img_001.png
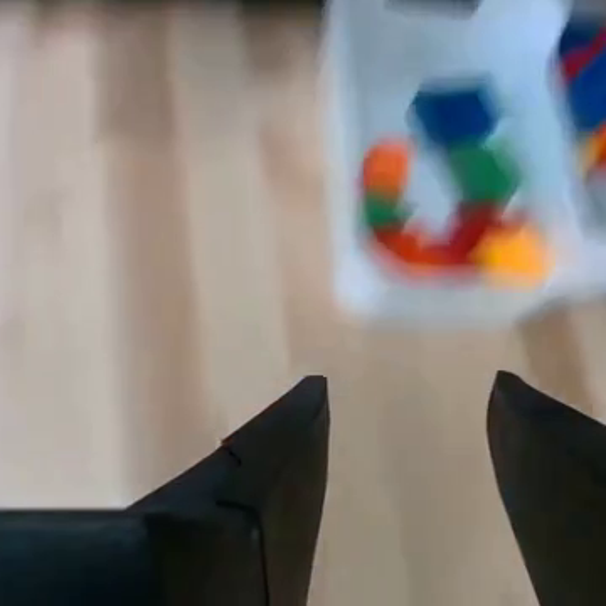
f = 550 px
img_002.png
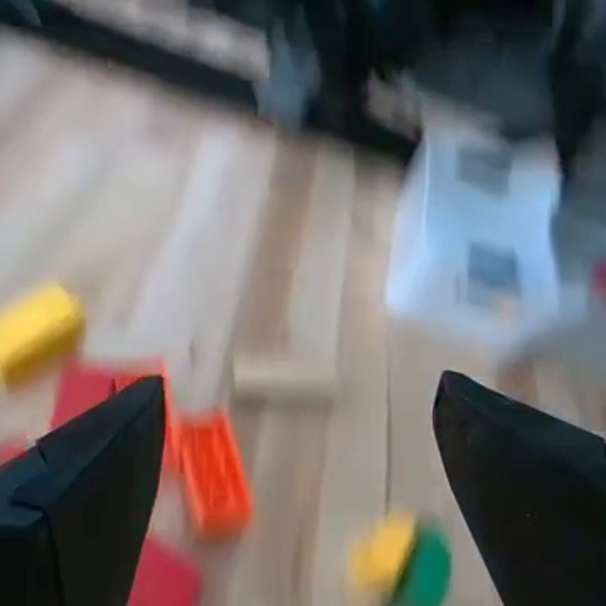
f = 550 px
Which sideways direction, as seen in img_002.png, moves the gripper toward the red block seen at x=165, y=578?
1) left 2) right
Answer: 1
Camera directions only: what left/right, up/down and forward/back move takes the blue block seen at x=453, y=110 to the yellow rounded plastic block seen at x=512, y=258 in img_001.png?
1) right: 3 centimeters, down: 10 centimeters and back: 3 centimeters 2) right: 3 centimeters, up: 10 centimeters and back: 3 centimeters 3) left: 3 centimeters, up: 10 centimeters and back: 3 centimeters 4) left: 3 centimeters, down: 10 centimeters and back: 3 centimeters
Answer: 1
